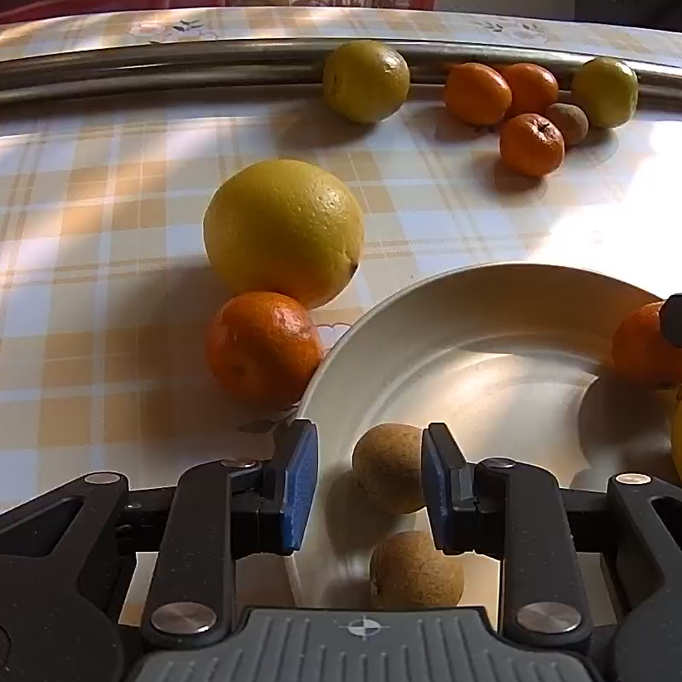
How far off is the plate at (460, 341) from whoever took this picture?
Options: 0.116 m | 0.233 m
0.233 m
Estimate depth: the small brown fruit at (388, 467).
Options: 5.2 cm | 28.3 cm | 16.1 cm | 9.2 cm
16.1 cm
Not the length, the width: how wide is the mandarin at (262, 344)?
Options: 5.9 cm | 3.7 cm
3.7 cm
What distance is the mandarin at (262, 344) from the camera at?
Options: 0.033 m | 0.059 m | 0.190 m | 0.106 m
0.190 m
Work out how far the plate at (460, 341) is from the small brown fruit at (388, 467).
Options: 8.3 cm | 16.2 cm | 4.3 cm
8.3 cm
